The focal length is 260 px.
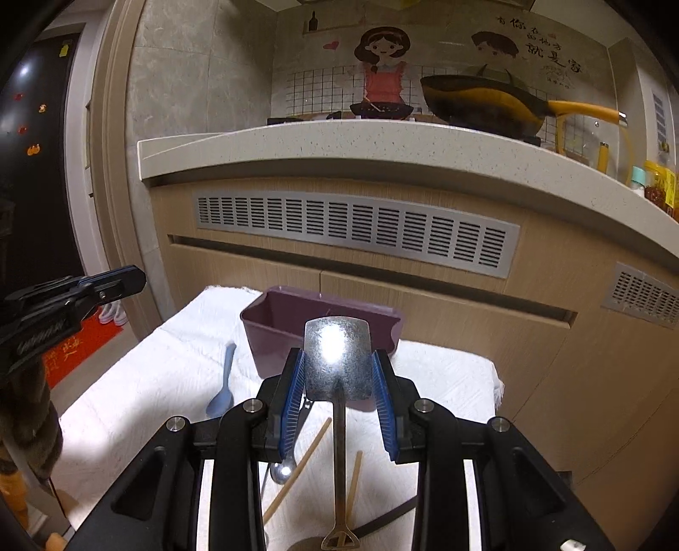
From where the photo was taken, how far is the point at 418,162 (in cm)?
28.0

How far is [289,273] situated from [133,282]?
0.329 m

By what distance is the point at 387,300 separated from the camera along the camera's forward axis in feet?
1.358

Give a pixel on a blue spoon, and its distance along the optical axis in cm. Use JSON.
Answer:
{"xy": [223, 390], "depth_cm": 32.4}

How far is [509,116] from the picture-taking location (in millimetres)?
347

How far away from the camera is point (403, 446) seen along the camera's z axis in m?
0.065

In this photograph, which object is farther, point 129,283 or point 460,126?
point 460,126

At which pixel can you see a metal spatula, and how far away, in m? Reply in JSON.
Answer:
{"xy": [337, 360], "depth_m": 0.120}

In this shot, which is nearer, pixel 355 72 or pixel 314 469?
pixel 314 469

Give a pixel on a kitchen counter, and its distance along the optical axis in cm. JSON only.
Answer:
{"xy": [339, 144], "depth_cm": 30.5}

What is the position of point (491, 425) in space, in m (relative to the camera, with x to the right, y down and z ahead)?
(0.048, 0.043, 0.063)

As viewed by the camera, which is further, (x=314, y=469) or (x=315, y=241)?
(x=315, y=241)

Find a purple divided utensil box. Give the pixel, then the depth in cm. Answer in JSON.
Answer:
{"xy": [271, 334], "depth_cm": 29.1}

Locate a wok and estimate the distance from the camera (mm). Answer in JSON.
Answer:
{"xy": [483, 103], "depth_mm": 350}

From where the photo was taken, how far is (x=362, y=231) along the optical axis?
0.376 m

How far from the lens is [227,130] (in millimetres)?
717

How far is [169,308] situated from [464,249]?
0.786 metres

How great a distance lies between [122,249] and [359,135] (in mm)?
609

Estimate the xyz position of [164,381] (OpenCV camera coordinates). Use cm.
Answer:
(-26.8, 14.5, 32.1)

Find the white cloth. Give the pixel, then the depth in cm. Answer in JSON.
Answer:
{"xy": [149, 381], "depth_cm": 31.5}

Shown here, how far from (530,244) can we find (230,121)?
36.27 inches

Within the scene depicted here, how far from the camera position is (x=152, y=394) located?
294 millimetres

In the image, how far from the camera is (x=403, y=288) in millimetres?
399
